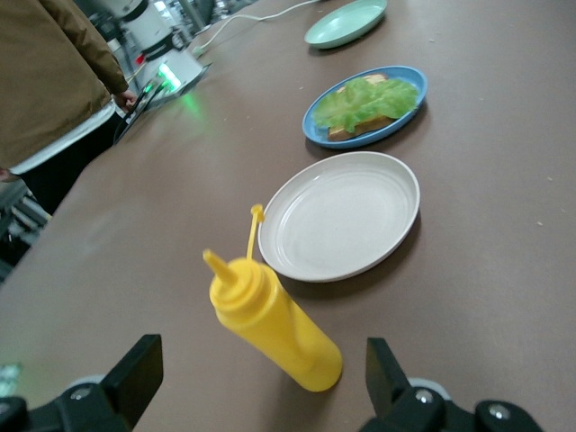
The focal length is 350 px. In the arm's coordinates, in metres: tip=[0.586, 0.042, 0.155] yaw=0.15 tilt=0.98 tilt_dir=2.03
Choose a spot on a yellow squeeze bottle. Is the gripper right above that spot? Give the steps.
Yellow squeeze bottle: pixel (255, 308)
Going straight down, the gripper lands at: (364, 431)
Gap right in the picture ~ -0.024 m
Gap up in the picture ~ 0.040 m
Picture right, in the arm's axes = (cos(yaw), sin(yaw)) = (cos(0.15), sin(0.15)) = (0.989, 0.149)
Picture up, in the arm's axes = (-sin(yaw), cos(yaw)) = (-0.149, 0.989)
Move = gap right * picture right + gap up * picture up = -0.024 * (0.989, 0.149) + 0.040 * (-0.149, 0.989) = (-0.030, 0.036) m
Target = tip + move = (0.586, 0.042) + (-0.030, 0.036) = (0.556, 0.078) m
Distance to move = sqrt((-0.030)**2 + 0.036**2) = 0.047 m
Lined up (within 0.02 m)? 0.047 >= 0.02, so no
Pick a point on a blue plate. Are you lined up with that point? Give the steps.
Blue plate: pixel (317, 134)
Going straight down, the gripper lands at: (364, 431)
Gap right in the picture ~ -0.003 m
Gap up in the picture ~ 0.412 m
Picture right, in the arm's axes = (cos(yaw), sin(yaw)) = (cos(0.15), sin(0.15)) = (0.989, 0.149)
Picture up, in the arm's axes = (-sin(yaw), cos(yaw)) = (-0.149, 0.989)
Move = gap right * picture right + gap up * picture up = -0.003 * (0.989, 0.149) + 0.412 * (-0.149, 0.989) = (-0.064, 0.407) m
Target = tip + move = (0.586, 0.042) + (-0.064, 0.407) = (0.522, 0.449) m
Distance to move = sqrt((-0.064)**2 + 0.407**2) = 0.412 m
Lined up (within 0.02 m)? 0.412 >= 0.02, so no
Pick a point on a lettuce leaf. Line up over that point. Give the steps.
Lettuce leaf: pixel (364, 101)
Going straight down, the gripper lands at: (364, 431)
Gap right in the picture ~ 0.082 m
Gap up in the picture ~ 0.416 m
Picture right, in the arm's axes = (cos(yaw), sin(yaw)) = (cos(0.15), sin(0.15)) = (0.989, 0.149)
Picture up, in the arm's axes = (-sin(yaw), cos(yaw)) = (-0.149, 0.989)
Move = gap right * picture right + gap up * picture up = 0.082 * (0.989, 0.149) + 0.416 * (-0.149, 0.989) = (0.019, 0.424) m
Target = tip + move = (0.586, 0.042) + (0.019, 0.424) = (0.605, 0.466) m
Distance to move = sqrt(0.019**2 + 0.424**2) = 0.424 m
Lined up already (within 0.02 m)? 0.424 >= 0.02, so no
